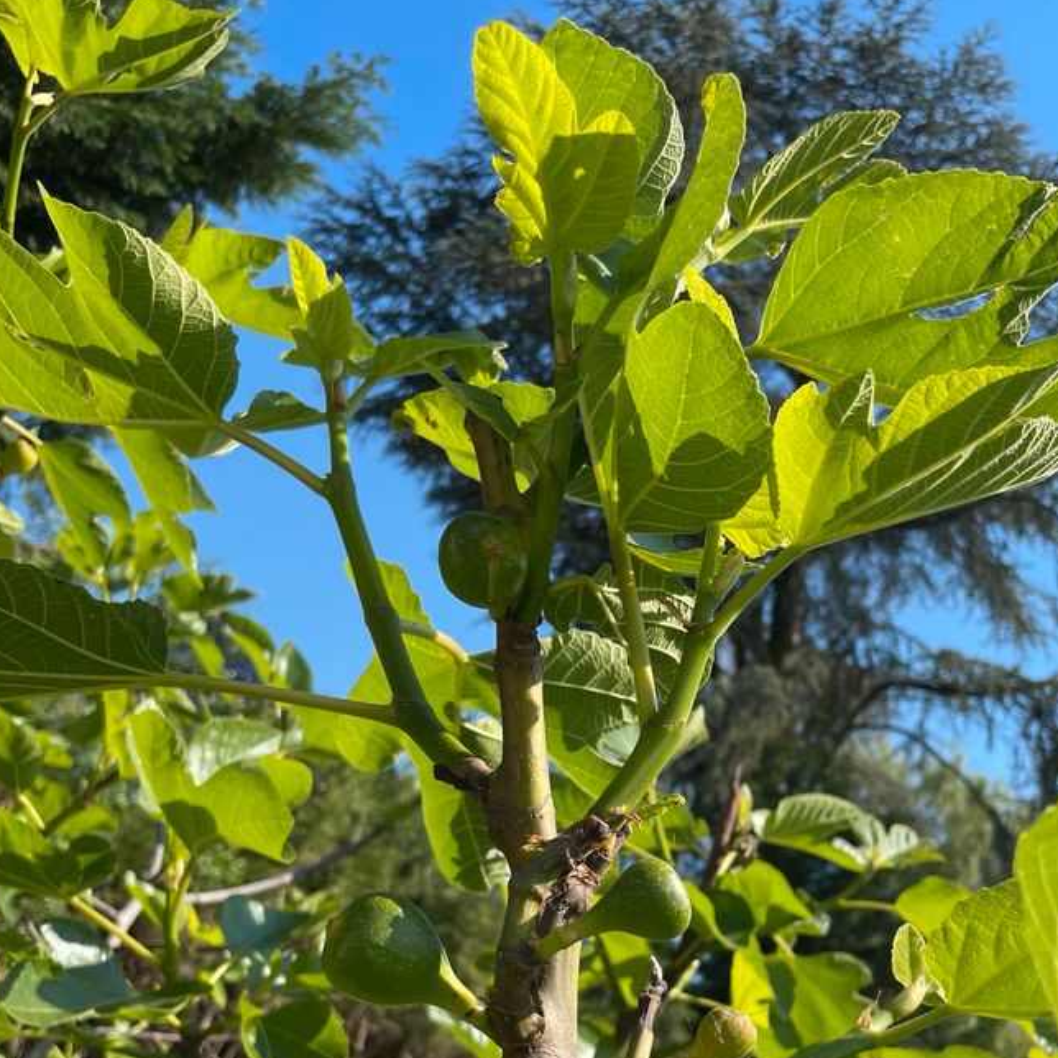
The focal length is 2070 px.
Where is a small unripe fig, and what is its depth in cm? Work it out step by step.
Pixel: (393, 956)
Edges: (331, 920), (480, 1006)
Size in pixels = √((480 - 331)² + (1006 - 920)²) = 172 px
True size ≈ 4.8 cm
Depth = focal length · true size / size in pixels = 2070 · 4.8 / 172 = 57.8 cm
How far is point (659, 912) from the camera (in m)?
0.571
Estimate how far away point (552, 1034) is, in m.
0.550
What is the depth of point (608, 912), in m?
0.565
